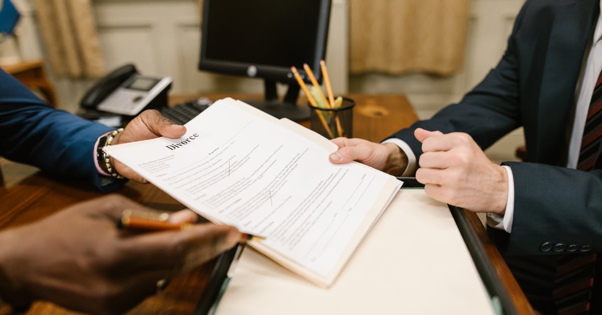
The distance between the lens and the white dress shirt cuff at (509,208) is 0.53 meters.
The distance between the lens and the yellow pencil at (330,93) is 0.75 meters.
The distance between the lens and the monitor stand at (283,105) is 1.00 meters.
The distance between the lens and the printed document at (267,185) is 0.50 meters.
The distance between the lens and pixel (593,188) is 0.55 meters.
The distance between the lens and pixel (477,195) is 0.52 meters.
